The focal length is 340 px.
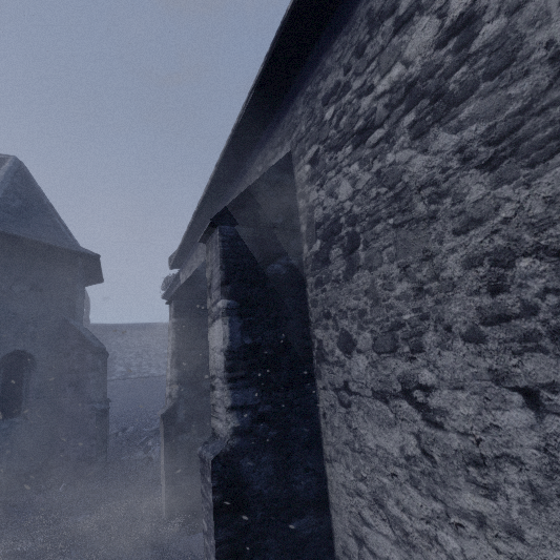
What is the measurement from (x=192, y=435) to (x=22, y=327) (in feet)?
21.2

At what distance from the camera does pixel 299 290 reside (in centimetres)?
416

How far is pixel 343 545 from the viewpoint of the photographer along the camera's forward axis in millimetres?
3457

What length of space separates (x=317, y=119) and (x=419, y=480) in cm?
375

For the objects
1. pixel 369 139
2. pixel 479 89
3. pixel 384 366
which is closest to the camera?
pixel 479 89

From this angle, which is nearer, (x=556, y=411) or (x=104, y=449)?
(x=556, y=411)

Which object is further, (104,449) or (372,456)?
(104,449)

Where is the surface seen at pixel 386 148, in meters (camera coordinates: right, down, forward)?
(0.93, -1.17, 2.98)

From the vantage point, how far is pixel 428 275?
2.58 m

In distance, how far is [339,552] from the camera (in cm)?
350

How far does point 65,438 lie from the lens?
990cm

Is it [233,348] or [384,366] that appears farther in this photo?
[233,348]

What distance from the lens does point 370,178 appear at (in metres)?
3.16

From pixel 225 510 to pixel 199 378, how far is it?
14.7ft

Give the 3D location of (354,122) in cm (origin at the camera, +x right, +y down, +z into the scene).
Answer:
(74, -159, 338)

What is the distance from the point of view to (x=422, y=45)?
264 centimetres

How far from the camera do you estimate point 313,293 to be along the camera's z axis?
4.02 metres

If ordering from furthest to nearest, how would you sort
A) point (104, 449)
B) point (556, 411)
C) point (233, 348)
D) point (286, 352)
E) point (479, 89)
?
1. point (104, 449)
2. point (286, 352)
3. point (233, 348)
4. point (479, 89)
5. point (556, 411)

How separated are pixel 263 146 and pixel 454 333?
432 centimetres

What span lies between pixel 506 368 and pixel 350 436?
1.77 metres

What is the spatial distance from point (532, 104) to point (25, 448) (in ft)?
41.1

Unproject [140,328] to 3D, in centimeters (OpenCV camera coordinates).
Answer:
(-1695, 578, 4002)

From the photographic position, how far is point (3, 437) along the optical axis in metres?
8.74
